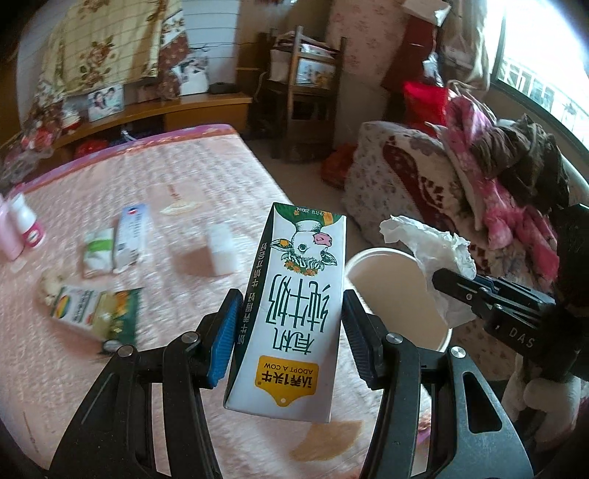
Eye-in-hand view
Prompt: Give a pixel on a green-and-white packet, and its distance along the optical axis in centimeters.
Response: 98,251, 22.6 centimeters

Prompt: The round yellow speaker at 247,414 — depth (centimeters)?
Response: round yellow speaker not visible

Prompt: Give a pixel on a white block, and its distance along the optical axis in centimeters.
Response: 223,251, 24.0 centimeters

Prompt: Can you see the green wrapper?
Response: yes

